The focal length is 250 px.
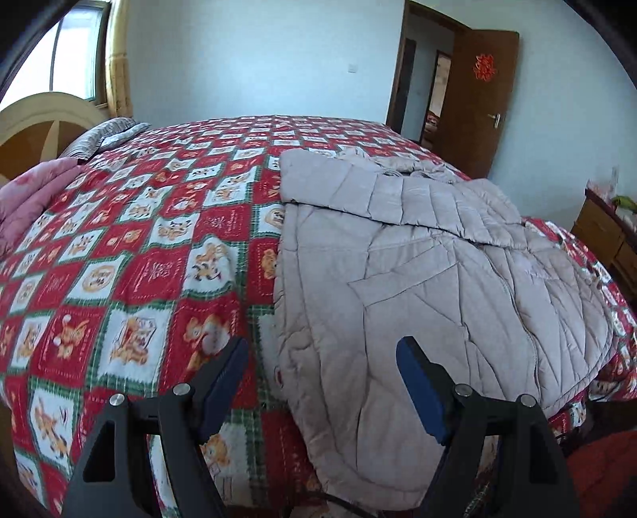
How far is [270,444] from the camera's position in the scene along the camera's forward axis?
11.1 cm

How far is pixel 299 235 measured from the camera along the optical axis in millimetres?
233

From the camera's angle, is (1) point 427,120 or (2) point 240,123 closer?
(2) point 240,123

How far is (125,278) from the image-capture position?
175 mm

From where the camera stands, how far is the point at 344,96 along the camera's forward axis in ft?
6.25

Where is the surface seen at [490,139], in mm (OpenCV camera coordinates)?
(1589, -1266, 1641)

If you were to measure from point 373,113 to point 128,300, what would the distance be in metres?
2.62

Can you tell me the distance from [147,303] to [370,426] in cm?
18.4

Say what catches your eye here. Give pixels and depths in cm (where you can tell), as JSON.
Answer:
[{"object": "pale quilted coat", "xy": [430, 279], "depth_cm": 20.1}, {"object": "red patterned bedspread", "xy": [131, 255], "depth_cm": 20.3}, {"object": "headboard", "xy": [44, 119]}]

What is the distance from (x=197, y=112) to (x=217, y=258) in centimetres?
235.9

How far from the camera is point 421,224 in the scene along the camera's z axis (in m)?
0.26

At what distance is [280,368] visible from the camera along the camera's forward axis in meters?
0.15

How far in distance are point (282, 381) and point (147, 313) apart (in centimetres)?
11.7

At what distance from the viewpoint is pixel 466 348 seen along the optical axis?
0.15 metres

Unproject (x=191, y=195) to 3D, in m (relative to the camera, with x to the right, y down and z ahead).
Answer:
(-0.206, -0.123, 0.331)

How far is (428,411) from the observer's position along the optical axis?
0.07 m

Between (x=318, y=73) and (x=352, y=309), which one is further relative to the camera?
(x=318, y=73)

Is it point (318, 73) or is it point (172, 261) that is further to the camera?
point (318, 73)
